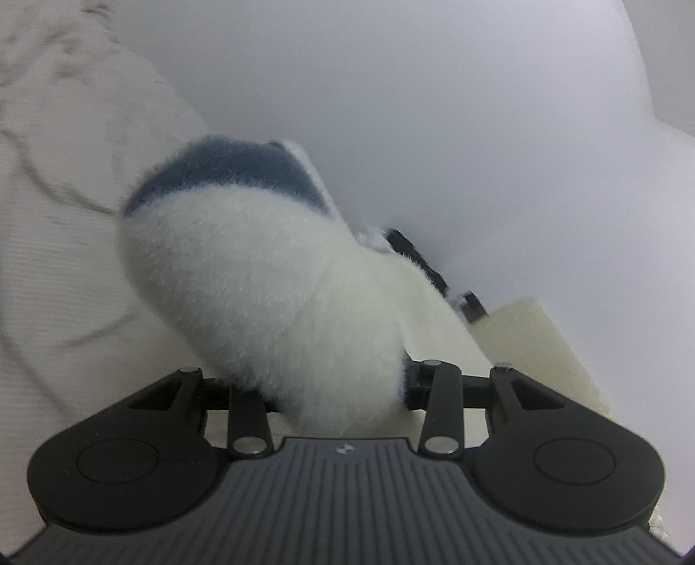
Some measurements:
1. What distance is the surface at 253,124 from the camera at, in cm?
108.9 cm
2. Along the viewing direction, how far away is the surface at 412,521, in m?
0.039 m
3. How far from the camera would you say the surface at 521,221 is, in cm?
139.3 cm
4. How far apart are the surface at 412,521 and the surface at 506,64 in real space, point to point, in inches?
57.8 in
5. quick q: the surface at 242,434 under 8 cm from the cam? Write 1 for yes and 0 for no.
1
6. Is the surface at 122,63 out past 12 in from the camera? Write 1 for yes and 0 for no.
1
